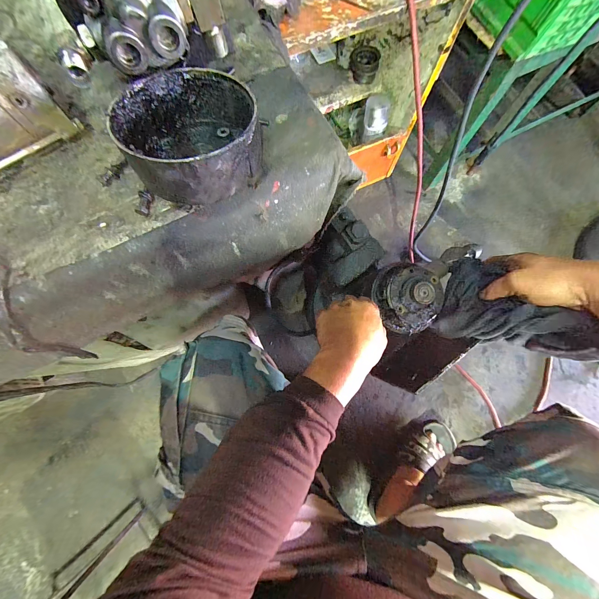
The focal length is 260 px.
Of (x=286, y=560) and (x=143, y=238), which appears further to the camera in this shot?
(x=286, y=560)

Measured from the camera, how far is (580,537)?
27.5 centimetres

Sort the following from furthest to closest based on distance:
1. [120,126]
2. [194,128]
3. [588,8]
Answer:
[588,8]
[194,128]
[120,126]

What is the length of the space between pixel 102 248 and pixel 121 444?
2.312ft

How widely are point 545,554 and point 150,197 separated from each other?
1.774 feet

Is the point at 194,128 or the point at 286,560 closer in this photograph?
the point at 194,128

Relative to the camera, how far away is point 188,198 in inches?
8.29

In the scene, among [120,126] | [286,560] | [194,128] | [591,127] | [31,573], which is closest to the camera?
[120,126]

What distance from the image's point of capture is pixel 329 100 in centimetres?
71.9

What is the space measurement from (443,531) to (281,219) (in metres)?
0.420

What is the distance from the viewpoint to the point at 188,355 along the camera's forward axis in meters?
0.320

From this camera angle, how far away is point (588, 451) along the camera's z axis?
0.995 ft

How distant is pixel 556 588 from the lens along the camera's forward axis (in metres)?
0.261

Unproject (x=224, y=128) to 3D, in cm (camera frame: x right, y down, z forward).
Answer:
(-7.1, -16.2, 24.5)

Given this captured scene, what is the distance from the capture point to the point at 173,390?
0.308 meters

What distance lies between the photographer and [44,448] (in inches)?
26.48

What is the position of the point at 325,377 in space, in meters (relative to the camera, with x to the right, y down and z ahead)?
(0.030, 0.087, 0.288)

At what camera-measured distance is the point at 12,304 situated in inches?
8.75

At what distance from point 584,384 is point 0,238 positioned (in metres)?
1.181

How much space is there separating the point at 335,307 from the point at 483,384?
62.1 cm

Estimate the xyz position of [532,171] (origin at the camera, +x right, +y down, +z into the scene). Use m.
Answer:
(0.805, -0.441, 0.893)

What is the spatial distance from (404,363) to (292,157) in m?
0.425

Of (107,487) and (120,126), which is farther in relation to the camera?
(107,487)
